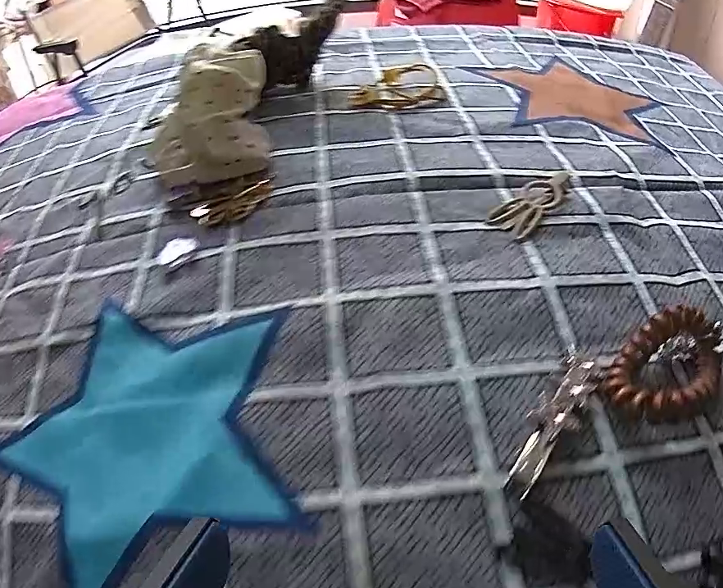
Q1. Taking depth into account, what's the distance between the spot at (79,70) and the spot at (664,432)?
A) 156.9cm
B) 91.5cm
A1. A

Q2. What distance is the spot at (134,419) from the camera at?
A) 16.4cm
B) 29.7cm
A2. A

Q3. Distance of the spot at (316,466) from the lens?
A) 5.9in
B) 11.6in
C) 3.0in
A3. A

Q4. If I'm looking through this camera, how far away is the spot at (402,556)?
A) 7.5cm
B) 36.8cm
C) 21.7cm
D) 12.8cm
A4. D

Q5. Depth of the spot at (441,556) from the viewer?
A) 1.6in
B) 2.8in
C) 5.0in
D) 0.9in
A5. C

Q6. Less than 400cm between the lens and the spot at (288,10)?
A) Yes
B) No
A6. A

